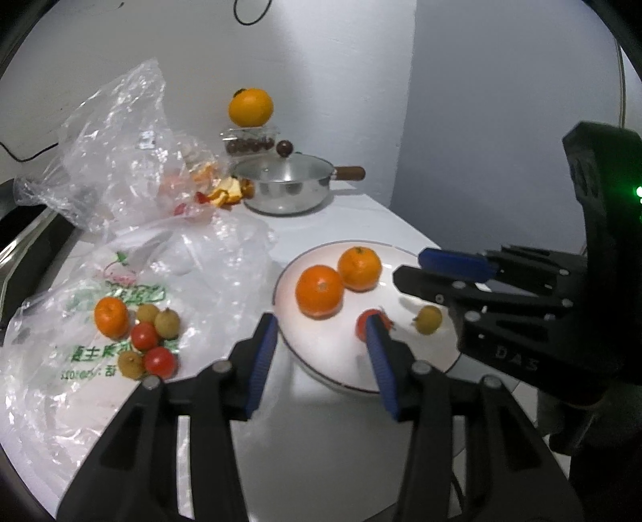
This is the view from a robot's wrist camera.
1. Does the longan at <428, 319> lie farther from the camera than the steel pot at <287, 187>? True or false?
False.
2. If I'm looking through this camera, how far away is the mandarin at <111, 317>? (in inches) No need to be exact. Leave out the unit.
6
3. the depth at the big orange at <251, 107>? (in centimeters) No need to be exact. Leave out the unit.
41
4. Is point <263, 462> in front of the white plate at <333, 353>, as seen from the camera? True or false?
True.
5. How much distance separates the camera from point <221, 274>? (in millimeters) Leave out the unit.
201
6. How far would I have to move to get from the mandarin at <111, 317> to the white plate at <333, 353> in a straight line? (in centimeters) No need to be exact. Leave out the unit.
20
